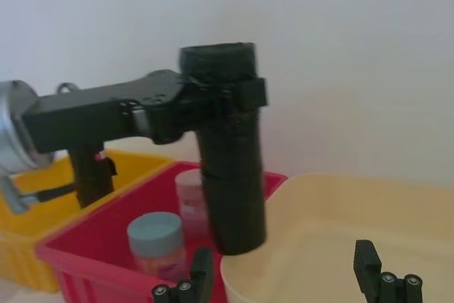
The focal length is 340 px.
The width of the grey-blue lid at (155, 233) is 4.6 cm.
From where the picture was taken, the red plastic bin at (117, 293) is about 29.2 cm away.
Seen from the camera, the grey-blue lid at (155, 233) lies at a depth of 30.3 cm.
